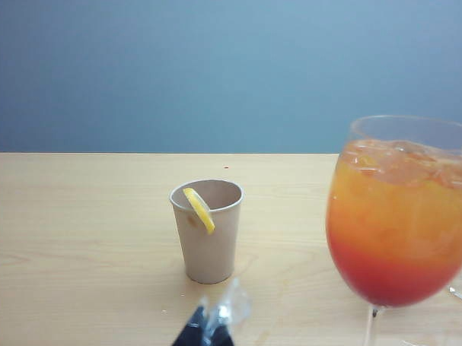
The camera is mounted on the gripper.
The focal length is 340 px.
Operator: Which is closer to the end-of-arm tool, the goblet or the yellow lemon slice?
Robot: The goblet
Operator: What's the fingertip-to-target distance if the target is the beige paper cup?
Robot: 9.7 inches
